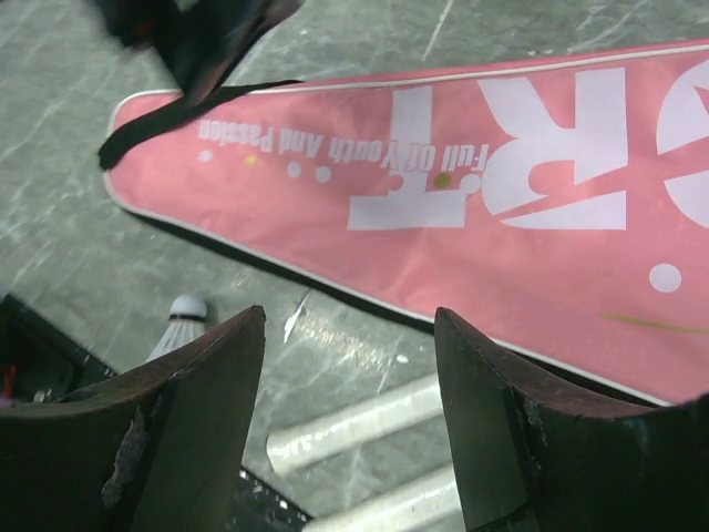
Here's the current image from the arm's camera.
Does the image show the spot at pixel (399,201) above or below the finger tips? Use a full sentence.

In the image, the spot at pixel (399,201) is above the finger tips.

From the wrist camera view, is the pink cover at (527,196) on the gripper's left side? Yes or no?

no

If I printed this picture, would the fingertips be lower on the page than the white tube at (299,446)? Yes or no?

No.

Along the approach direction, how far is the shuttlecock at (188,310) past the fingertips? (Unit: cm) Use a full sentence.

The fingertips would draw even with the shuttlecock at (188,310) after a forward move of 10.0 centimeters.

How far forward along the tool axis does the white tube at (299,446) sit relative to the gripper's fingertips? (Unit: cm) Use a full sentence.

Only counting the approach direction, the white tube at (299,446) is forward of the fingertip plane by 1.1 centimeters.

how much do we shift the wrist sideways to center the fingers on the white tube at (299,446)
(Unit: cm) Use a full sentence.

The lateral offset of the white tube at (299,446) from the gripper fingertips is 3.7 centimeters left.

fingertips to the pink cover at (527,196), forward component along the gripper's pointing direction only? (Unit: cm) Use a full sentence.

Depth-wise, along the approach, the pink cover at (527,196) lies in front of the fingers by 11.6 centimeters.

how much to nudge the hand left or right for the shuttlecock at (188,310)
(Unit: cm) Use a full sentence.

The TCP must translate sideways to align with the shuttlecock at (188,310), by 12.7 centimeters left.

